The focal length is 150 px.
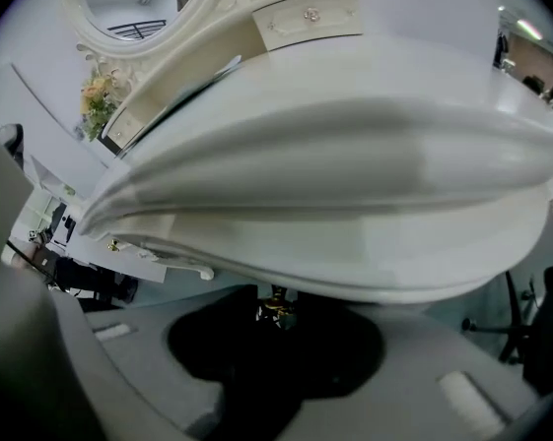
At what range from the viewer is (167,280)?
1.002m

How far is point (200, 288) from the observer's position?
34.18 inches

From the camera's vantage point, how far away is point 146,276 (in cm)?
88.1

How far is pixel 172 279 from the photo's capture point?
984 millimetres

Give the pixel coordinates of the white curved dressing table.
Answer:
(336, 158)

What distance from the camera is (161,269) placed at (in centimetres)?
100.0

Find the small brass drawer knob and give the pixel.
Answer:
[113,245]
